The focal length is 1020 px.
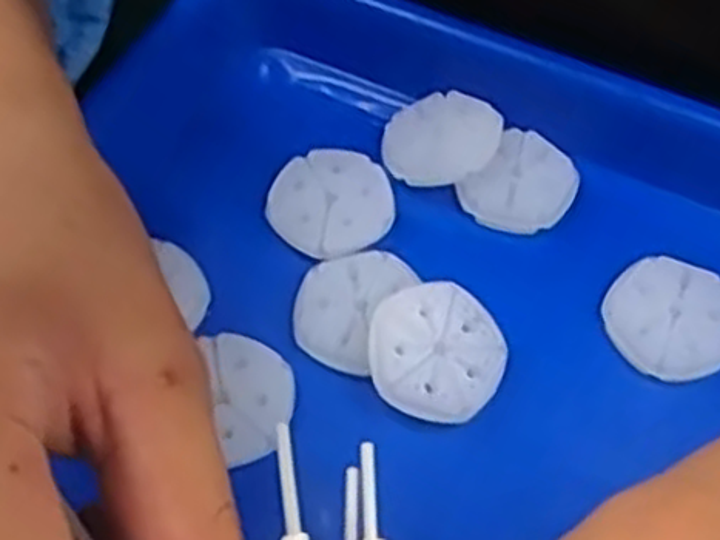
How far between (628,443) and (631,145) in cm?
10.7

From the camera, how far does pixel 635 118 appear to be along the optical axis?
341mm

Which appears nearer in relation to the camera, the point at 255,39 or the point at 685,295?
the point at 685,295

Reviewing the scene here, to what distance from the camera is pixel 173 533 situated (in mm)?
174

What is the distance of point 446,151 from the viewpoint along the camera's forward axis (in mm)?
318

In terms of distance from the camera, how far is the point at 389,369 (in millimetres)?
275

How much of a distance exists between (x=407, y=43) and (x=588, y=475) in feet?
0.534

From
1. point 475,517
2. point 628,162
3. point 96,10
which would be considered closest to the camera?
point 475,517

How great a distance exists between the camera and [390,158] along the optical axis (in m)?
0.322

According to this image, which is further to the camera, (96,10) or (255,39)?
(255,39)

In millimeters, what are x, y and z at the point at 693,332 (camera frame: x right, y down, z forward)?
(95, 18, 286)

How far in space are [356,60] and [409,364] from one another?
13.0 cm

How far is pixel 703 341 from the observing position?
285 mm

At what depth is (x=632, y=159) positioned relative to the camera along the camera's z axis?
34.0cm

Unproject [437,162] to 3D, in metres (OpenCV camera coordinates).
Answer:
(0.024, -0.034, 0.317)

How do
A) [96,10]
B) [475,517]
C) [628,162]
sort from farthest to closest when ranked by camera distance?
[628,162] > [96,10] > [475,517]

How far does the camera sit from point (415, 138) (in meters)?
0.323

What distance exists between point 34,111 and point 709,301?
0.627ft

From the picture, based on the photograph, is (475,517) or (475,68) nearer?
(475,517)

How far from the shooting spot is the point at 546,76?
35.0 centimetres

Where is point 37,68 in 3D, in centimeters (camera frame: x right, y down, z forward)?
(-7.0, -4.4, 22.4)

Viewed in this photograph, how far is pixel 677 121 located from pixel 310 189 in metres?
0.124

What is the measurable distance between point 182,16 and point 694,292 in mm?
186
